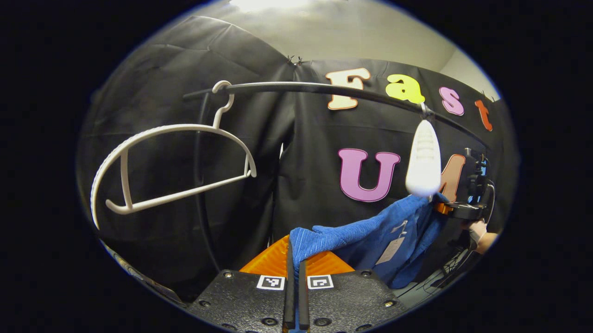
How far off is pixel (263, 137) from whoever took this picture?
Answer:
The depth is 0.708 m.
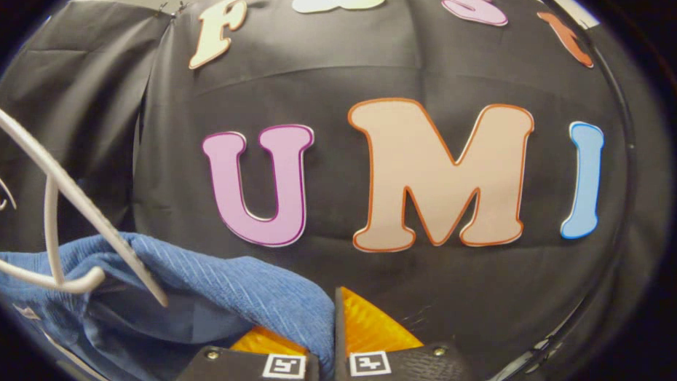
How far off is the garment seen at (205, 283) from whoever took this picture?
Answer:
The depth is 0.093 m.
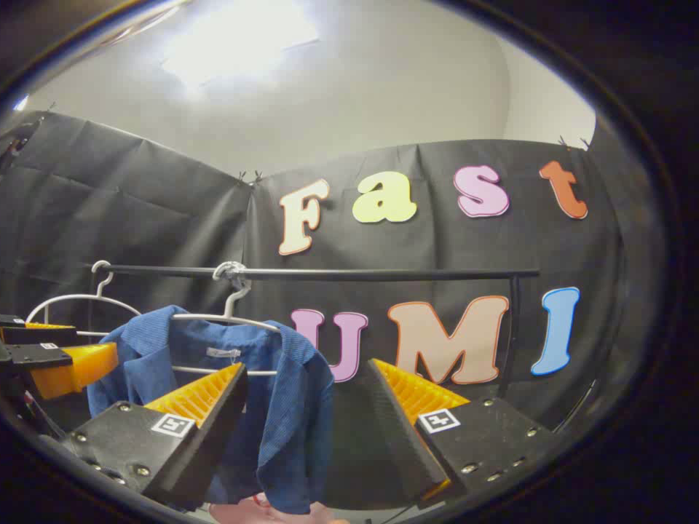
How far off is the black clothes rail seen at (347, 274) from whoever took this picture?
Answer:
The depth is 0.318 m.
